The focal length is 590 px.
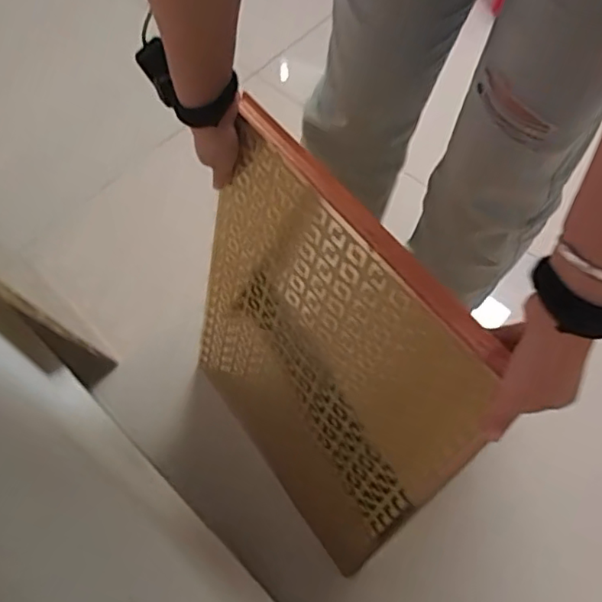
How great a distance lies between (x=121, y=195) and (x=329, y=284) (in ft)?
2.184

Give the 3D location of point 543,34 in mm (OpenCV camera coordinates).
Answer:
(211, -232, 514)

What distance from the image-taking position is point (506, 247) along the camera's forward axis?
26.12 inches

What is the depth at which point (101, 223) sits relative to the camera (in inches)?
44.20

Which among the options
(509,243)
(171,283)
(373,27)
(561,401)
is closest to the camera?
(561,401)

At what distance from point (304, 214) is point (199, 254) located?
0.547 meters

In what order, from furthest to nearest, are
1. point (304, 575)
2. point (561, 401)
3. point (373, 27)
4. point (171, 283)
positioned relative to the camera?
point (171, 283)
point (304, 575)
point (373, 27)
point (561, 401)

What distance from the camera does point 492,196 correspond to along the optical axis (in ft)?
1.934

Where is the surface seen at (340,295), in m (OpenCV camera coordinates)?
(0.038, -0.006, 0.570)

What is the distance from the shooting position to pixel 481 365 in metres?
0.459

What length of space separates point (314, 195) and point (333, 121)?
0.144 m

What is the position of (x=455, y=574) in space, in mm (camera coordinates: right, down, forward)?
(265, 468, 1012)

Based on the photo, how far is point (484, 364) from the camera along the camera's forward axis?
458 mm

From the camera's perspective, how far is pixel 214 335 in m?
0.870

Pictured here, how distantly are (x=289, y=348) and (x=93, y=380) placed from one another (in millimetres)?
404

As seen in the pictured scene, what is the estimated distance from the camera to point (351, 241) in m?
0.529

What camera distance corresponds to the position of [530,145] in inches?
20.88

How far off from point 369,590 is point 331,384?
0.463 metres

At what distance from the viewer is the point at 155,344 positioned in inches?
39.60

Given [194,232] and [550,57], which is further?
[194,232]

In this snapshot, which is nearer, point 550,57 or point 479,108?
point 550,57

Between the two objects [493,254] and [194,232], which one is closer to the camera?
[493,254]

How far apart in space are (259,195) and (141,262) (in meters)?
0.505
